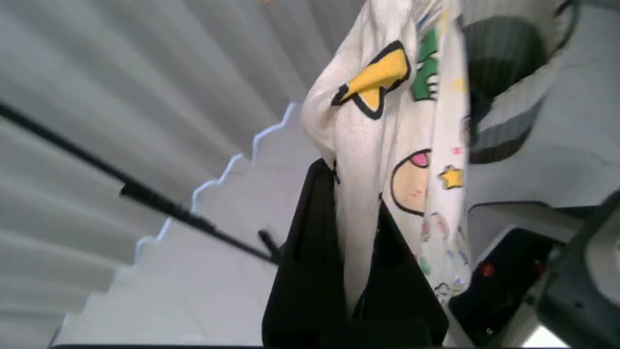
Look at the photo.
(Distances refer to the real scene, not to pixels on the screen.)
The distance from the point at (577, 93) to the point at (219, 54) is 4 feet.
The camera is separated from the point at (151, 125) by 4 feet.
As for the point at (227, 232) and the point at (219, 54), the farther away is the point at (227, 232).
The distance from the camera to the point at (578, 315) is 1 foot.
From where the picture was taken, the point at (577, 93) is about 4 feet away.
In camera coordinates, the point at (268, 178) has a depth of 5 feet.
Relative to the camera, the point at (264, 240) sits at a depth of 4 feet.
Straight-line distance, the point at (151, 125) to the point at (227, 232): 2 feet.
